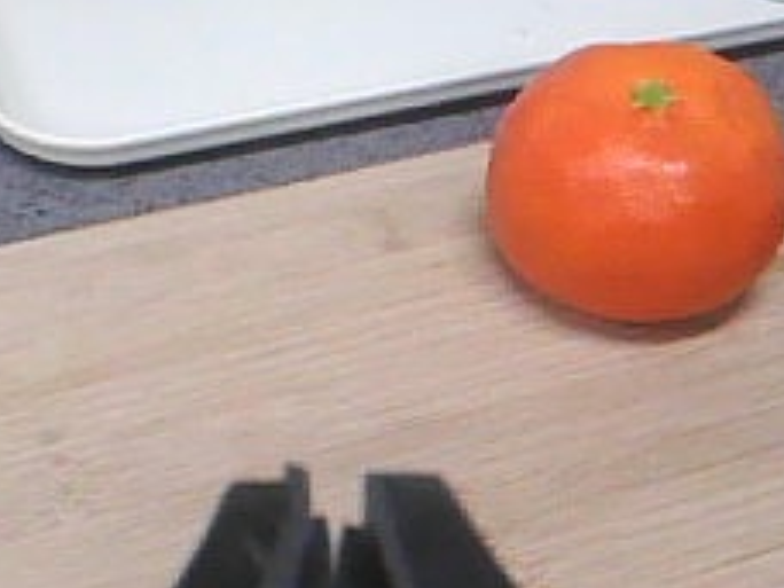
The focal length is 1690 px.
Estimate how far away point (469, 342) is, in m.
0.398
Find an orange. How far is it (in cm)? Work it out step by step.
Position in the image: (641, 187)
Edges: (639, 42), (639, 321)
Apparent size = 321 − 42 = 279 px
Real size ≈ 6.5 cm
Distance from the camera = focal length × real size / apparent size = 1690 × 6.5 / 279 = 39.4 cm
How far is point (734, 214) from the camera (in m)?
0.376
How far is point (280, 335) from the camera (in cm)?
39.7
